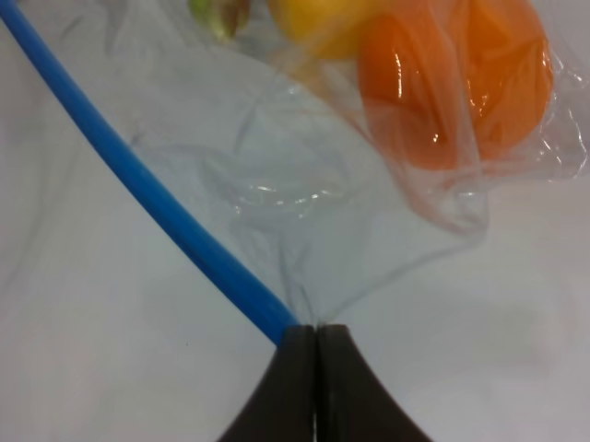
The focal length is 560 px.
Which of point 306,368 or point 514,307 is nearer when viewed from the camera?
point 306,368

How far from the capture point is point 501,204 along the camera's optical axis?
253 millimetres

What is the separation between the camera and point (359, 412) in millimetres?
83

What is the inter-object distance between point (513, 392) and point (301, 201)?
12.2cm

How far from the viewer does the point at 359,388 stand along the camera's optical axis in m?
0.090

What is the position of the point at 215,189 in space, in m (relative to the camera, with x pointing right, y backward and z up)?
(-0.040, -0.275, 0.016)

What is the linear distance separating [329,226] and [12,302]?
19.7cm

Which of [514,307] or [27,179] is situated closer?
[514,307]

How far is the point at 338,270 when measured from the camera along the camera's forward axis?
0.862 feet

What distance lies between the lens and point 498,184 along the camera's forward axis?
0.815 feet

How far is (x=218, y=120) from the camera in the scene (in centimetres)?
28.4

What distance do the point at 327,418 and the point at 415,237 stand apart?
0.173 meters

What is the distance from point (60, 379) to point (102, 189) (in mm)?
108

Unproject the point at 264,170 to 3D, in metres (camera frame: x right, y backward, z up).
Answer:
(-0.016, -0.270, 0.025)

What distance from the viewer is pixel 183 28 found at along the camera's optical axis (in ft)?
1.003

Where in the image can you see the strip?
(139, 184)

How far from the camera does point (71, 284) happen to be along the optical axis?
0.319m

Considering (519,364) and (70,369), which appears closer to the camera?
(519,364)

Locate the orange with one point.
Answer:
[452,83]
